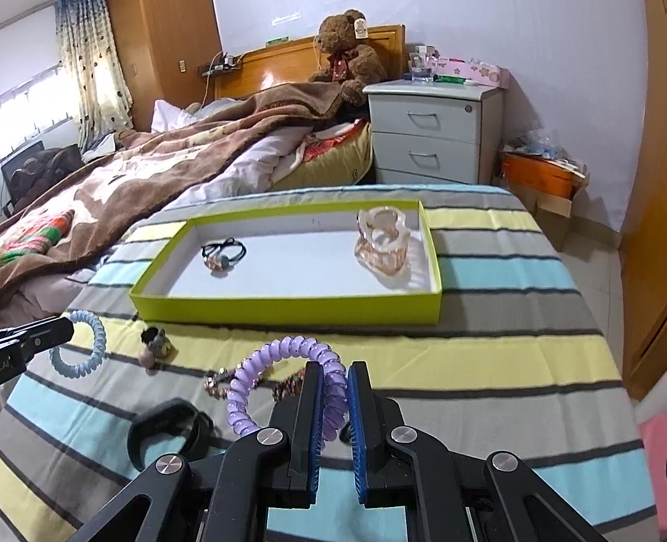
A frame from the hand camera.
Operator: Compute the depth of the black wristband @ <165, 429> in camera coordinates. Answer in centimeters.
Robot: 18.8
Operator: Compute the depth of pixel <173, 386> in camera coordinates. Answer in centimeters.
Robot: 22.0
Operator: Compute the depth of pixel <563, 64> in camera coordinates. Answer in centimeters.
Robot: 83.6
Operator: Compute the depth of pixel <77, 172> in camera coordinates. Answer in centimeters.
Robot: 139.8
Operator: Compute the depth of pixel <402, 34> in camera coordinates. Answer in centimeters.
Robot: 111.1
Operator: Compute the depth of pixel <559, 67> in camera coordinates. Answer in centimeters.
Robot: 85.3
